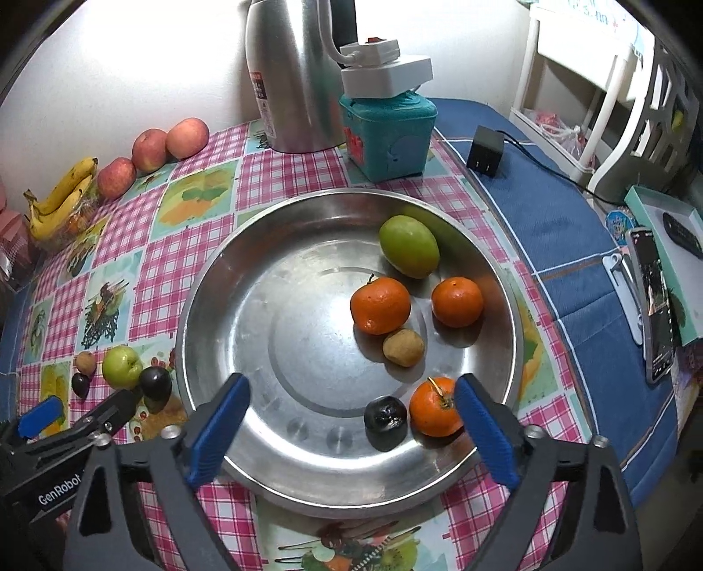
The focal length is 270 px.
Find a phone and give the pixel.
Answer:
[655,303]

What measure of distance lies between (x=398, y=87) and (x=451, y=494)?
30.7cm

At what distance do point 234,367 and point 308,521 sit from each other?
11.9cm

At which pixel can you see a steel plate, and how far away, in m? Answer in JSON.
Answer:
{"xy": [246, 281], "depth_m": 0.205}

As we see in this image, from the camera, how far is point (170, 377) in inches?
6.99

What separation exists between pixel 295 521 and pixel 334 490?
0.04 m

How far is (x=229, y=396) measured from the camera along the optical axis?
0.09m

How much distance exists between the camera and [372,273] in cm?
20.9

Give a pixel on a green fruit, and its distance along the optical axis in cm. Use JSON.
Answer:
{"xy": [409, 246], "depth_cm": 18.0}

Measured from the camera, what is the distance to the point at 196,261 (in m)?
0.23

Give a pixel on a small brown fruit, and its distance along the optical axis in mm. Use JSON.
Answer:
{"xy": [403, 347], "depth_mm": 160}

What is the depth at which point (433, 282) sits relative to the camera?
20.1cm

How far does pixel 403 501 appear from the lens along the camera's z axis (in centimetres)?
11.0

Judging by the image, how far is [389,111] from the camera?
0.609 feet

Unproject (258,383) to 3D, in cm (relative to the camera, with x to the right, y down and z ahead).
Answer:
(-6.4, 5.6, 17.4)

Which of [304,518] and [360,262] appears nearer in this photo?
[304,518]

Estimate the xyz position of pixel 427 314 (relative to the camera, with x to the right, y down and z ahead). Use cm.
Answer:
(5.6, 0.9, 19.1)

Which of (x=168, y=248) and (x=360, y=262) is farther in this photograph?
(x=168, y=248)

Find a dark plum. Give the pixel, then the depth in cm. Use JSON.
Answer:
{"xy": [385, 420], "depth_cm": 14.3}

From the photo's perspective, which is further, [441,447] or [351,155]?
[351,155]

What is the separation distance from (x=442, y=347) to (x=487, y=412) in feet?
0.33

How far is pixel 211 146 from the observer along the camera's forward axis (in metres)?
0.34
